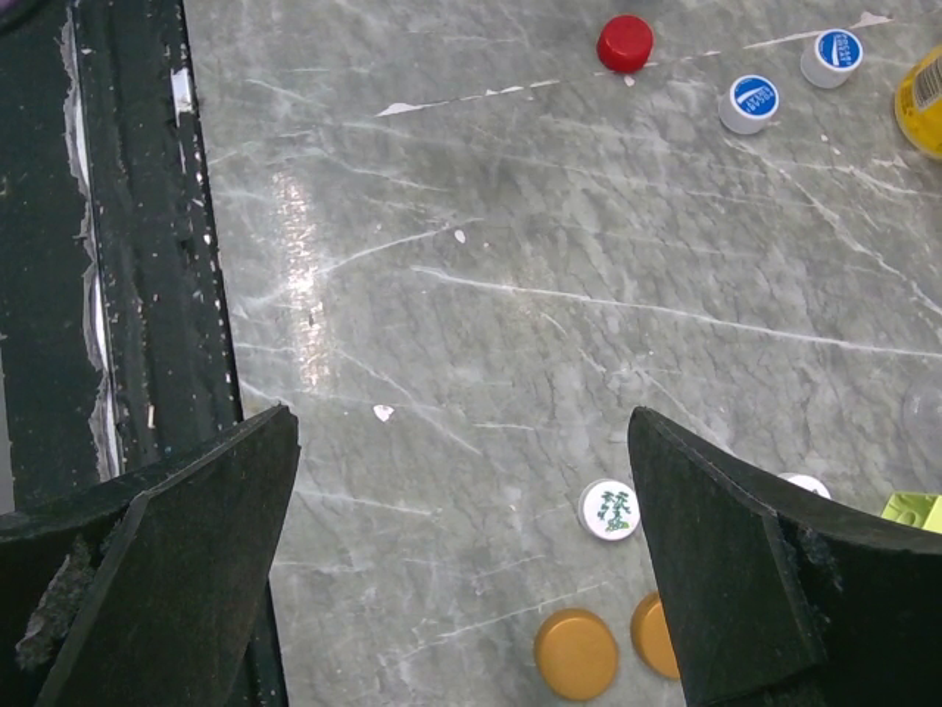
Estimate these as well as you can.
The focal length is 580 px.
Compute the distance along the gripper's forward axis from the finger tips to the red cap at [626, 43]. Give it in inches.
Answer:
10.8 in or so.
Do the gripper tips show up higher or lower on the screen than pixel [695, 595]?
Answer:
In the image, the gripper tips appear higher than pixel [695, 595].
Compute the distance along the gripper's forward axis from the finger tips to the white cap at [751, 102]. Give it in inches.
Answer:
9.5 in or so.
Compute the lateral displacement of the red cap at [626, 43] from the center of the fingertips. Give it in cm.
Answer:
That's 8.8 cm right.
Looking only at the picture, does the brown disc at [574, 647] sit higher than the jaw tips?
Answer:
Nope.
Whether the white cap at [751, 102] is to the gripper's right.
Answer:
Yep
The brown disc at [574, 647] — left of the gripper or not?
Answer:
Nope
